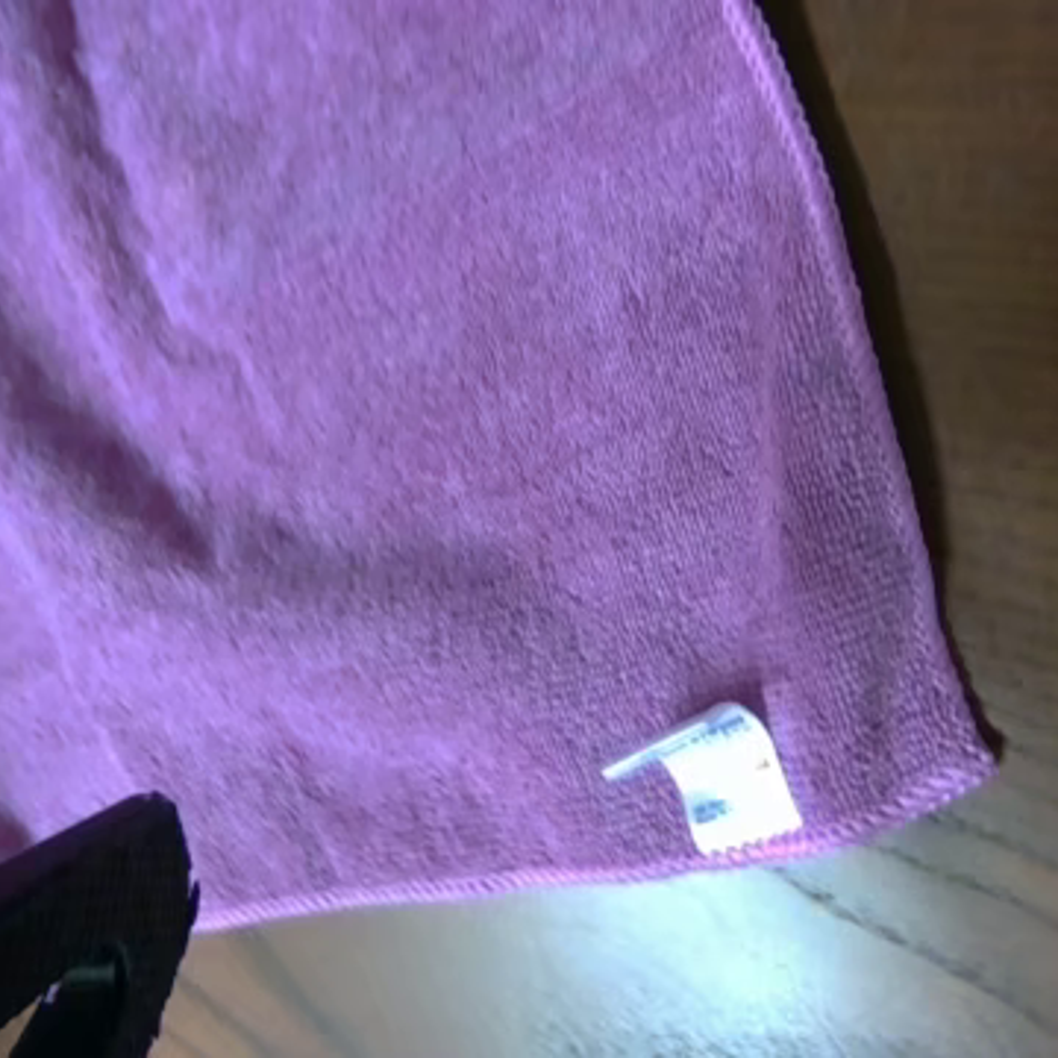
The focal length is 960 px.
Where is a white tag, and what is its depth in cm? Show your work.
Location: (715, 753)
Edge pixels: (674, 732), (737, 845)
Span in pixels = √((737 − 674)² + (845 − 732)²) = 129 px
Physical span ≈ 2.2 cm
Distance = focal length × physical span ÷ span in pixels = 960 × 2.2 ÷ 129 = 16.4 cm
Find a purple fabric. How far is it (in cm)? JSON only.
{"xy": [357, 459], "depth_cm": 19.3}
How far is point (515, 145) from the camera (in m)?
0.17
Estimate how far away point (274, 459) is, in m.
0.20
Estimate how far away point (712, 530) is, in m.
0.16
